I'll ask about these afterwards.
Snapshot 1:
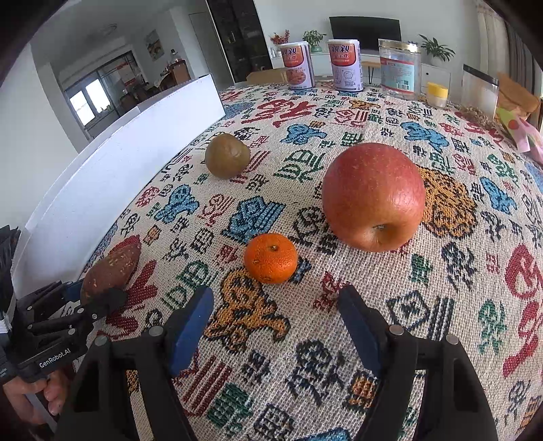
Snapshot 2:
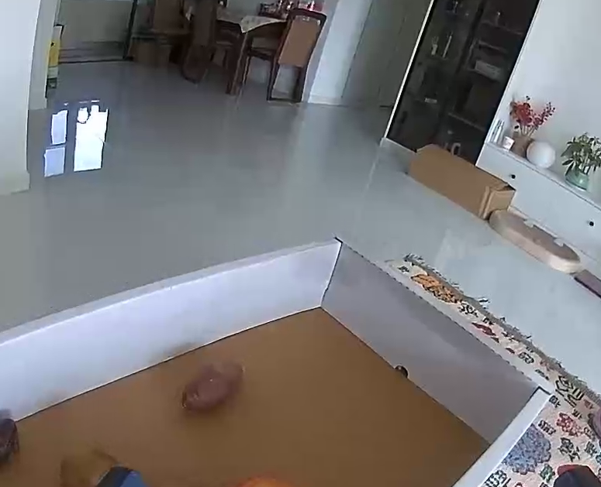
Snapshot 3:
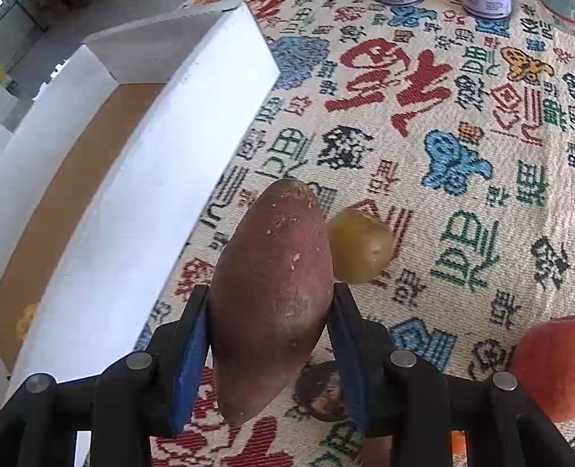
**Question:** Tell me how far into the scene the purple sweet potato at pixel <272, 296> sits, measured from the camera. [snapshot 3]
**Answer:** It's 97 mm away.

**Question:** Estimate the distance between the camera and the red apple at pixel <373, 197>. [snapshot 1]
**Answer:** It's roughly 93 mm from the lens.

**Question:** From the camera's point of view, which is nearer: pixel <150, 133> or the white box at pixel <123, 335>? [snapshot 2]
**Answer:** The white box at pixel <123, 335> is in front.

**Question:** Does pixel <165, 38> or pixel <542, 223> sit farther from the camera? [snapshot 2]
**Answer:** That's pixel <165, 38>.

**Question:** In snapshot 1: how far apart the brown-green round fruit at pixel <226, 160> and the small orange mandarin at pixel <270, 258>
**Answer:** Around 121 mm, point to point.

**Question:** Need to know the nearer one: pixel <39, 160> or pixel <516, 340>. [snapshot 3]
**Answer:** Pixel <516, 340> is the nearer one.

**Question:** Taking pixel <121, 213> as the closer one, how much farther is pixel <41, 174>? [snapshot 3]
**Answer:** Around 182 mm deeper.

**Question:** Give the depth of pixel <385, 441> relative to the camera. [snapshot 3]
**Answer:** Depth: 164 mm.

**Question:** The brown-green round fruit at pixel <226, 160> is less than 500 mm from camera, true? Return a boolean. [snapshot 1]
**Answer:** True

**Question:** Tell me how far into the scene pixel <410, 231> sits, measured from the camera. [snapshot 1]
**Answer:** I'd say 101 mm.

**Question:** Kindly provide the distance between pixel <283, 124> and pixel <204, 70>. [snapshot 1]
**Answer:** Approximately 4646 mm.

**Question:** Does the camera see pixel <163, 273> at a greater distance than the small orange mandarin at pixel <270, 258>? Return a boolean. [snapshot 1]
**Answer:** True

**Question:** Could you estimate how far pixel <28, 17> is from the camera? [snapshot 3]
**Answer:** The camera is 3299 mm from pixel <28, 17>.

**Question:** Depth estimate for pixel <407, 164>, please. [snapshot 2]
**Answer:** Maybe 3397 mm.

